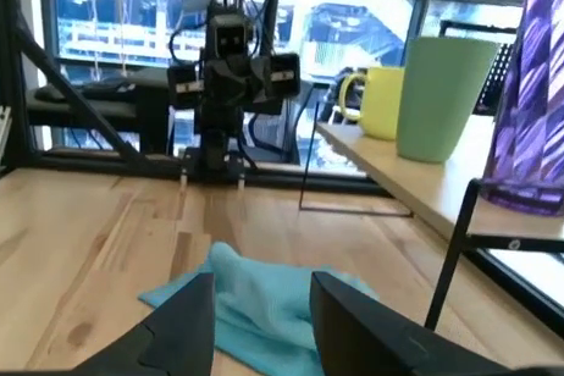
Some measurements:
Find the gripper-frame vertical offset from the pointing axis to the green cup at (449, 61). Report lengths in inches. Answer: Up: 2.6 inches
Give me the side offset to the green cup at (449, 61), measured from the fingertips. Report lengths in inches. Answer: Right: 7.9 inches
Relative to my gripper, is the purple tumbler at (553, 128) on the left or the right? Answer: Right
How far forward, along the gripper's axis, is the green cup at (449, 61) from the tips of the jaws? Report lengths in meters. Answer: 0.313 meters
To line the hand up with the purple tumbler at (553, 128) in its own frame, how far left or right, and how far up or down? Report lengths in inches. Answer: Right: 8.5 inches, up: 0.8 inches
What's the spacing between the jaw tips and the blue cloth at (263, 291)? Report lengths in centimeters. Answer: 22.6 centimeters
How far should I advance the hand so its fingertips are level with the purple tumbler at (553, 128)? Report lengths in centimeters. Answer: 18.3 centimeters
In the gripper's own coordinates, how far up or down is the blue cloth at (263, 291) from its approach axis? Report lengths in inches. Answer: Down: 4.5 inches
